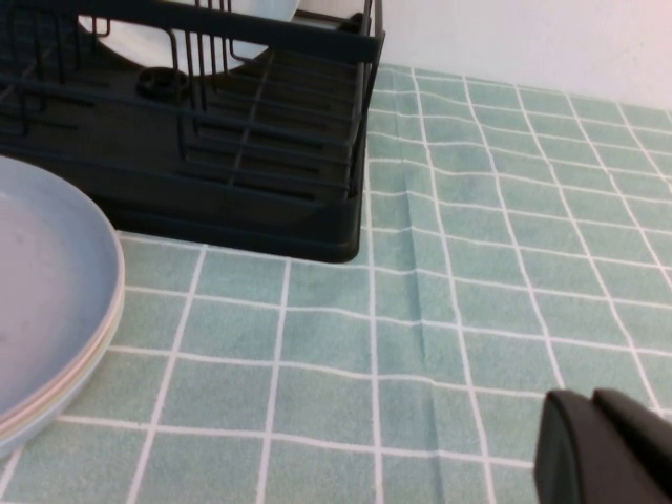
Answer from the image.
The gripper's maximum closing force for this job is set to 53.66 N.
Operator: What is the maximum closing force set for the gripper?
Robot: The gripper's maximum closing force is set to 53.66 N.
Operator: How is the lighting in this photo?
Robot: Bright and fairly even
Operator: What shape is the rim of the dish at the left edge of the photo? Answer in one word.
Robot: Round
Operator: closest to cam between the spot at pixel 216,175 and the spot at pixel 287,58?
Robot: the spot at pixel 216,175
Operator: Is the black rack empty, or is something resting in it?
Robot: A white plate is resting in the black rack.
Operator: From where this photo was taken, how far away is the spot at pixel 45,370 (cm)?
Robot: around 26.9 centimeters
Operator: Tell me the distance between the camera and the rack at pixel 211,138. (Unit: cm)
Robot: around 42.6 centimeters
